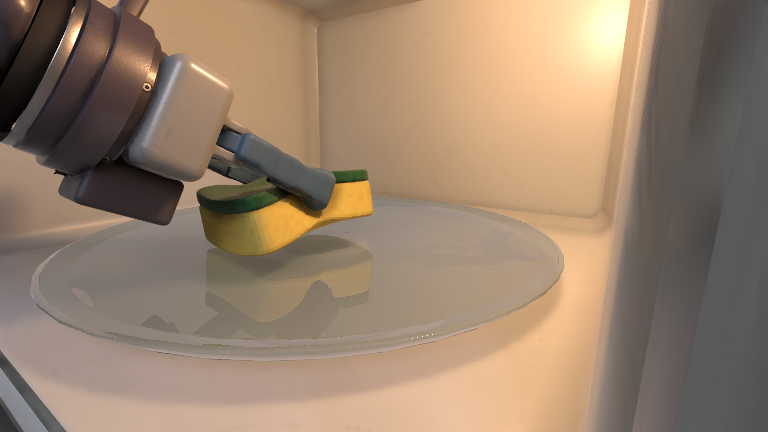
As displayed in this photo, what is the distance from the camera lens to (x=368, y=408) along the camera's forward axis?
0.103 m

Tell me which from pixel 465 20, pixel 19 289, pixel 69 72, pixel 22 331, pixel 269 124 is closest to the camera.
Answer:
pixel 69 72

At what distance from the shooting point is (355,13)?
396 millimetres

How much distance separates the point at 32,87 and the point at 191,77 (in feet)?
0.155

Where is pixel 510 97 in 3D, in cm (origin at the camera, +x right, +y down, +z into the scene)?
(11.4, -10.7, 32.4)

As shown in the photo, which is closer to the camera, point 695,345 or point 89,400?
point 695,345

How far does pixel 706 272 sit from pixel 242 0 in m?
0.433

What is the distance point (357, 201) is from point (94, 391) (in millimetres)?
156

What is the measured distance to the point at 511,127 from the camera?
0.328 meters

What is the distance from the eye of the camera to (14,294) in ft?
0.574

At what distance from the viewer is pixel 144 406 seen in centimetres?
10.3

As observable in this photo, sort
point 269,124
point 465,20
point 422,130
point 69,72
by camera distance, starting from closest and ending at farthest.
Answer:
point 69,72 → point 465,20 → point 422,130 → point 269,124

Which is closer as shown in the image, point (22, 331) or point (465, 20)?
point (22, 331)

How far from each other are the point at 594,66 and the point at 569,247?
0.484 ft

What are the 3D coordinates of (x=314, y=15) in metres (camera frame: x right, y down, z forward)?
(-0.081, -0.233, 0.418)

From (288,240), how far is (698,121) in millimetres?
189

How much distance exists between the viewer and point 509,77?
1.055 feet

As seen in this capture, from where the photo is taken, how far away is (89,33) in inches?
4.77

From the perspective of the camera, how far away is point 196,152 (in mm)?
147

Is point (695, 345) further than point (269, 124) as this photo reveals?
No

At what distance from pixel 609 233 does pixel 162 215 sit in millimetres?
286

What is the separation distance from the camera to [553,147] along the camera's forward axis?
1.023 feet

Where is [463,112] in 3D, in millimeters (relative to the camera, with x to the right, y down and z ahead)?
(77, -101, 350)
